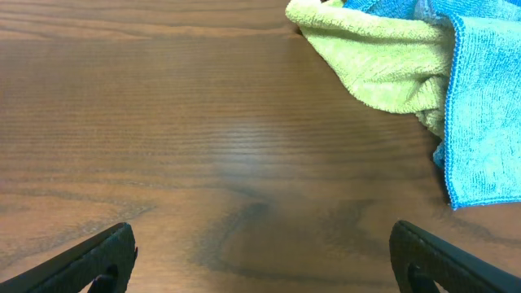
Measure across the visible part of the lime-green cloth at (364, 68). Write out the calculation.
Actual span ≈ 6.7 cm
Edge pixels: (356, 97), (381, 17)
Apparent span = √((381 - 356)² + (97 - 17)²) = 84 px
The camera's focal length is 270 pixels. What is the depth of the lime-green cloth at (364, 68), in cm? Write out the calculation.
Distance = focal length · actual span / apparent span = 270 · 6.7 / 84 = 21.5 cm
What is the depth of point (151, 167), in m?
0.204
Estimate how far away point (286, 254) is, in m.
0.177
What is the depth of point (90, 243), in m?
0.077
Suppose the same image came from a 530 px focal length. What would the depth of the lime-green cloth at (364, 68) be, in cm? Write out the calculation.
Distance = focal length · actual span / apparent span = 530 · 6.7 / 84 = 42.3 cm
